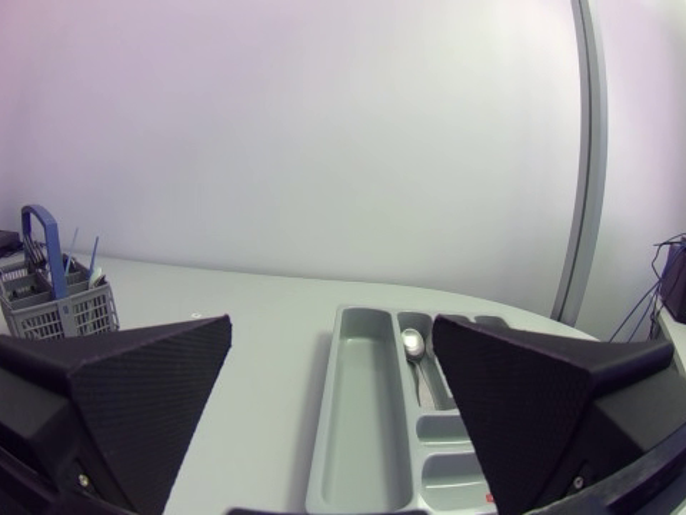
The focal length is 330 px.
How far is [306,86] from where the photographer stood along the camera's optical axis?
0.703 m

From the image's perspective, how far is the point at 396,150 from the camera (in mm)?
751

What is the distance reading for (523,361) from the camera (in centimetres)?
6.5

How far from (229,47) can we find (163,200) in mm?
437

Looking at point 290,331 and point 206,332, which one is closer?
point 206,332

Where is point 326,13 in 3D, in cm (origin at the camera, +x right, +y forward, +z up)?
(-3.8, 64.9, 61.1)

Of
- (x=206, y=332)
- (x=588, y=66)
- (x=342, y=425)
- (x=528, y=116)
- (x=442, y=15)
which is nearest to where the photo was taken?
(x=206, y=332)

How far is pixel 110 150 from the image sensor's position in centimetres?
71.2

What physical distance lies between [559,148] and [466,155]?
0.318 meters

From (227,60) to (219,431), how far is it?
2.606 feet

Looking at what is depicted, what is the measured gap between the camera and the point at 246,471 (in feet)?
0.808

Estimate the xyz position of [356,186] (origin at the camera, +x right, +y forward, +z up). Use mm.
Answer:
(33, 771, 170)

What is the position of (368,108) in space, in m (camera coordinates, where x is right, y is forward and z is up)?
(0.062, 0.722, 0.358)

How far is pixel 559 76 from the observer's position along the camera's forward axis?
0.693 metres

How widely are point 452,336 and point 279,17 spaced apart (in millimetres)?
857

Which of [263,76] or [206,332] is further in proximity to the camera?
[263,76]

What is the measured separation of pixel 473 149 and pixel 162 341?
83.6cm

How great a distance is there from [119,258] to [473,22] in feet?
3.948

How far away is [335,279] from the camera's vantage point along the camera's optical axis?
0.828 meters

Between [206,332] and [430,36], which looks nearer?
[206,332]

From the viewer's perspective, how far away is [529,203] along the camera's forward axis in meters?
0.790

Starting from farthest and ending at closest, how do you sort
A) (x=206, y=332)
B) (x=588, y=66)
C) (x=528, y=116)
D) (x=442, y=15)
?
(x=528, y=116) > (x=442, y=15) > (x=588, y=66) > (x=206, y=332)

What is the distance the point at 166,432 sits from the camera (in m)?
0.066
